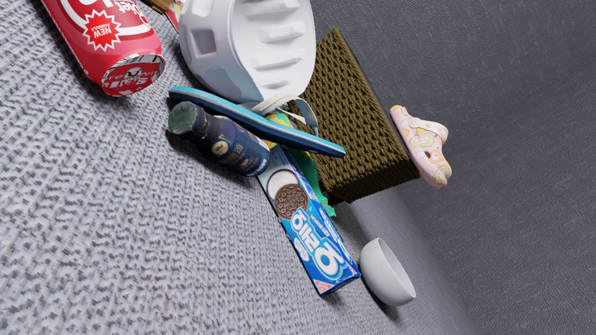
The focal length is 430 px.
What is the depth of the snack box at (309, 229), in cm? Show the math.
Endpoints: (270, 149), (344, 285)
Actual size ≈ 22.8 cm
Size in pixels = √((344 - 270)² + (285 - 149)²) = 155 px
Depth = focal length × actual size / size in pixels = 430 × 22.8 / 155 = 63.3 cm
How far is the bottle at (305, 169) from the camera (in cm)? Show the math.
Endpoints: (271, 113), (332, 219)
Actual size ≈ 20.9 cm
Size in pixels = √((332 - 271)² + (219 - 113)²) = 122 px
Depth = focal length × actual size / size in pixels = 430 × 20.9 / 122 = 73.7 cm
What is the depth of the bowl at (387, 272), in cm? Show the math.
Endpoints: (366, 244), (406, 303)
Actual size ≈ 14.0 cm
Size in pixels = √((406 - 366)² + (303 - 244)²) = 71 px
Depth = focal length × actual size / size in pixels = 430 × 14.0 / 71 = 84.8 cm
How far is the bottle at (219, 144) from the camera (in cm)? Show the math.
Endpoints: (169, 113), (268, 163)
Actual size ≈ 13.6 cm
Size in pixels = √((268 - 169)² + (163 - 113)²) = 111 px
Depth = focal length × actual size / size in pixels = 430 × 13.6 / 111 = 52.7 cm
